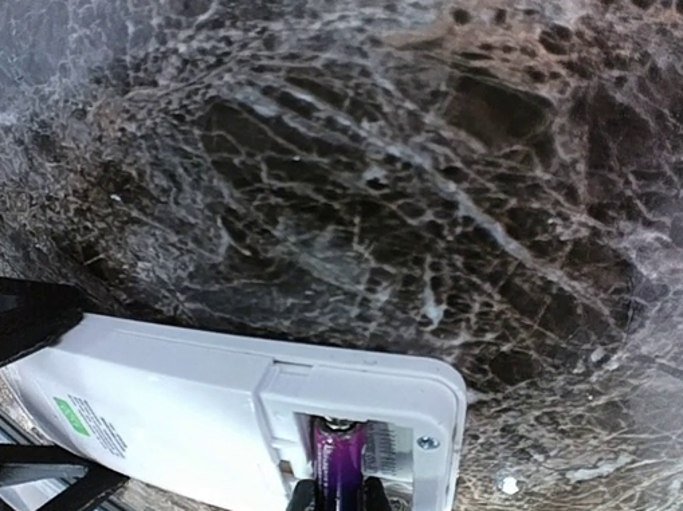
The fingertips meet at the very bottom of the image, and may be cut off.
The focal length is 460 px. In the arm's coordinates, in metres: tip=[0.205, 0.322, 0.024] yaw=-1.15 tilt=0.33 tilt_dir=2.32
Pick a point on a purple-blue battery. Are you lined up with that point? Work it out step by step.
Purple-blue battery: at (338, 440)
Where the gripper would land: (337, 496)
Gap right in the picture ≈ 0.001 m
Gap up in the picture ≈ 0.024 m
Picture right, in the arm's axes = (cos(yaw), sin(yaw)) = (cos(-1.15), sin(-1.15)) = (0.408, -0.913)
Picture up, in the arm's axes = (-sin(yaw), cos(yaw)) = (0.913, 0.408)
Move = gap right × picture right + gap up × picture up = 0.001 × (0.408, -0.913) + 0.024 × (0.913, 0.408) = (0.022, 0.009) m
Goal = tip + move = (0.205, 0.322) + (0.022, 0.009) = (0.227, 0.331) m
Distance to move = √(0.022² + 0.009²) = 0.024 m
Lined up (within 0.02 m)? 0.024 ≥ 0.02, so no
